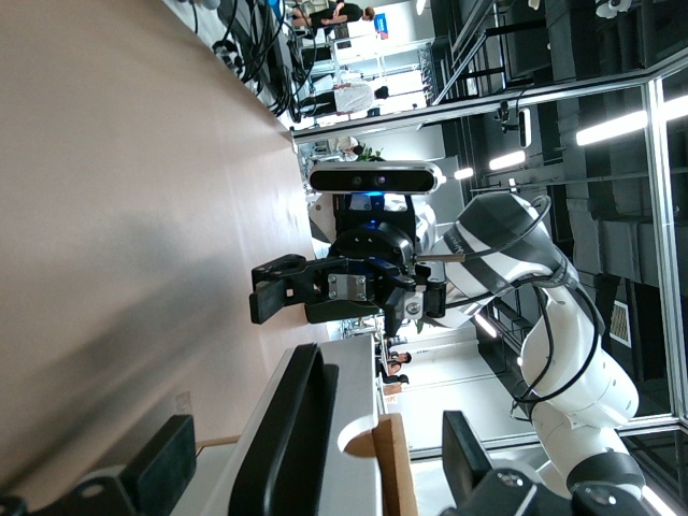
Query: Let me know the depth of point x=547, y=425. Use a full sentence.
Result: From where the picture was taken, point x=547, y=425 is about 68.4 cm away.
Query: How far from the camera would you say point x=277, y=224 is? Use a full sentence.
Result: Measured from the camera, point x=277, y=224 is 95.9 cm away.
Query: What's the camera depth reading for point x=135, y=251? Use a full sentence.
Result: From the viewpoint of this photo, point x=135, y=251 is 36.8 cm away.
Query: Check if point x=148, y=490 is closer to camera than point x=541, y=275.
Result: yes
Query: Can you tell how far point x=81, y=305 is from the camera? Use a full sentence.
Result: Along the camera's viewing axis, point x=81, y=305 is 29.1 cm out.
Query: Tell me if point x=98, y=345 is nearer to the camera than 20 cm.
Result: no
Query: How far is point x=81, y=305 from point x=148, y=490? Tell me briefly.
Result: Straight-line distance, point x=81, y=305 to point x=148, y=490: 22.1 cm.
